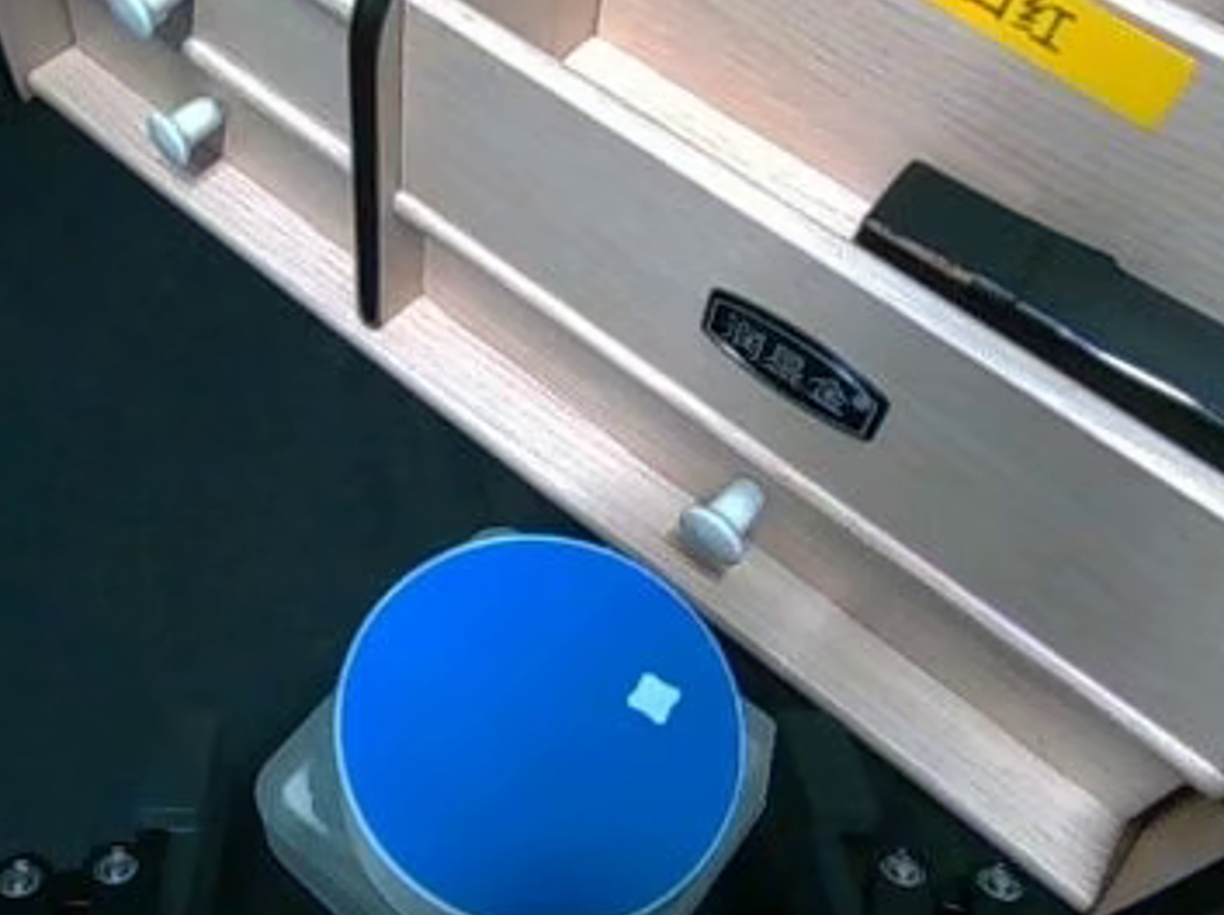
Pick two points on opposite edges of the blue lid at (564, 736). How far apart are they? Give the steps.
Real size ≈ 5.2 cm
Endpoints: (339, 719), (744, 750)
Size in the image = √((744 − 339)² + (750 − 719)²) = 406 px
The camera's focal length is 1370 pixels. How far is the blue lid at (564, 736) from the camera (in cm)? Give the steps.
Distance from the camera = focal length × real size ÷ size in the image = 1370 × 5.2 ÷ 406 = 17.5 cm
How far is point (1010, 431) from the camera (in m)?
0.174
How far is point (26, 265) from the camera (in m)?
0.289
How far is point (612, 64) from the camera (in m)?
0.266
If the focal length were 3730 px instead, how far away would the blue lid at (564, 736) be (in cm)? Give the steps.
Distance from the camera = focal length × real size ÷ size in the image = 3730 × 5.2 ÷ 406 = 47.8 cm
